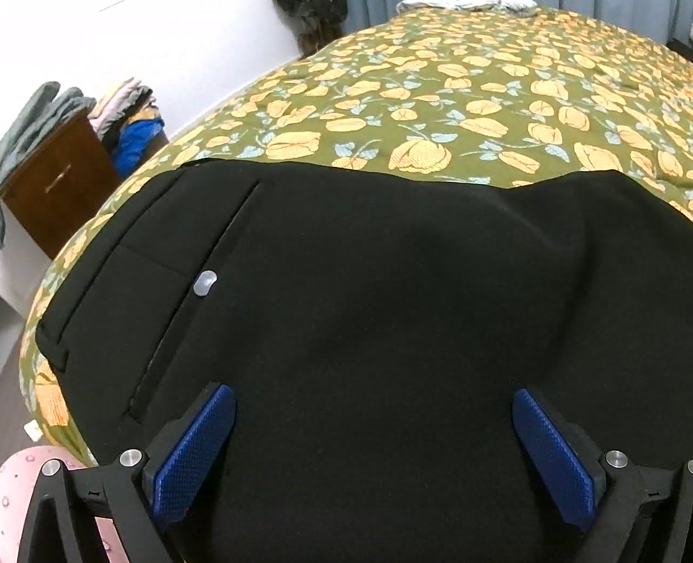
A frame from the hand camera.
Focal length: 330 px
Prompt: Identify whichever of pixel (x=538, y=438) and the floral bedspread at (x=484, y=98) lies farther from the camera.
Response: Farther: the floral bedspread at (x=484, y=98)

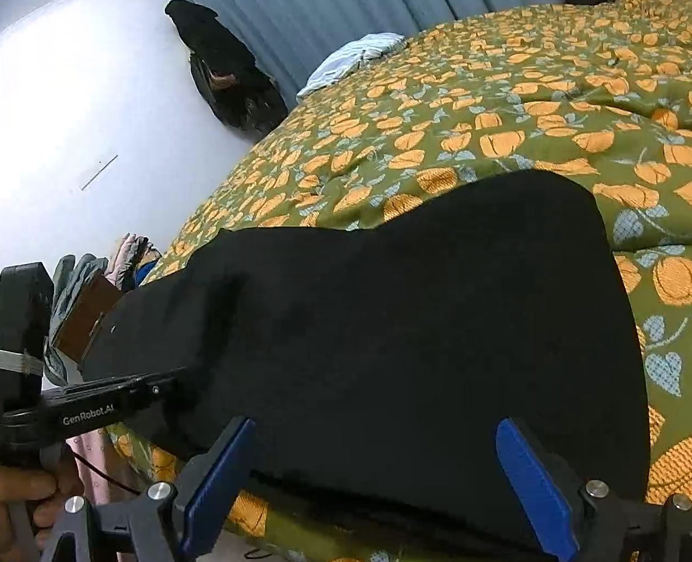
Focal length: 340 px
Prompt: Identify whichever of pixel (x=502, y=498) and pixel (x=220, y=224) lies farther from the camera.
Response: Farther: pixel (x=220, y=224)

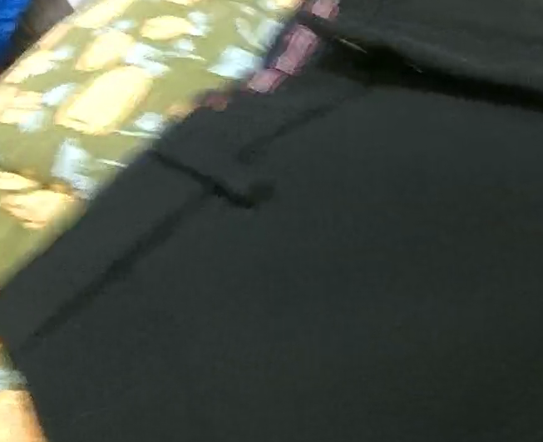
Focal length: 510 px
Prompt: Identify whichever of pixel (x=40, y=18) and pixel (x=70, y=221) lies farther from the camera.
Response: Farther: pixel (x=40, y=18)

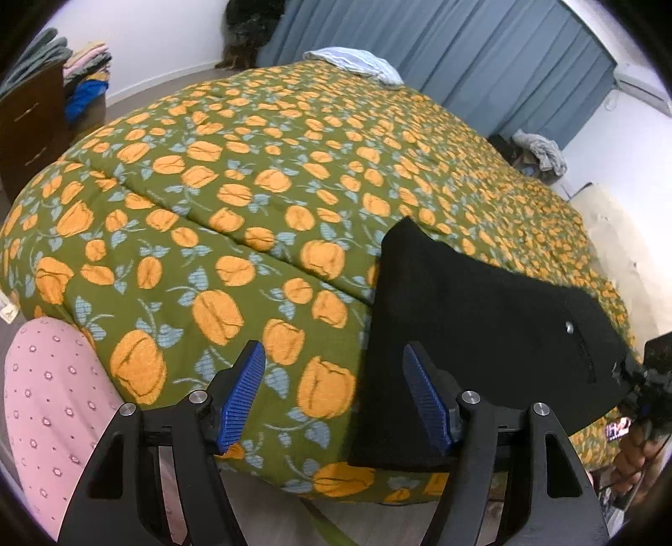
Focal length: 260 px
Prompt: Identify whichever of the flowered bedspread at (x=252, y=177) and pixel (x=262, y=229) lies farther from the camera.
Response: Farther: the flowered bedspread at (x=252, y=177)

